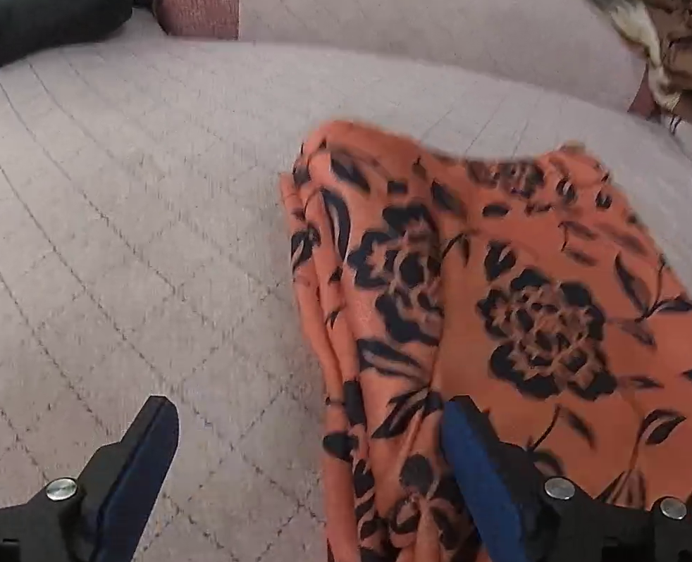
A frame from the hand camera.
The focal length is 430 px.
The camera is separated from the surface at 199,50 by 30.4 cm.
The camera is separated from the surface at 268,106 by 26.2 cm.
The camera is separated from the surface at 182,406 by 13.0 cm.
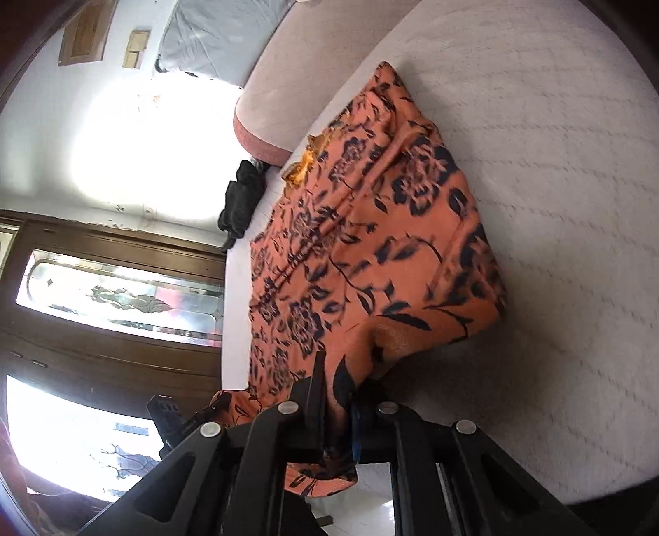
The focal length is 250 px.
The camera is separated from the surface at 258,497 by 3.9 cm.
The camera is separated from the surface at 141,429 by 100.2 cm.
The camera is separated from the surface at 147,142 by 75.2 cm.
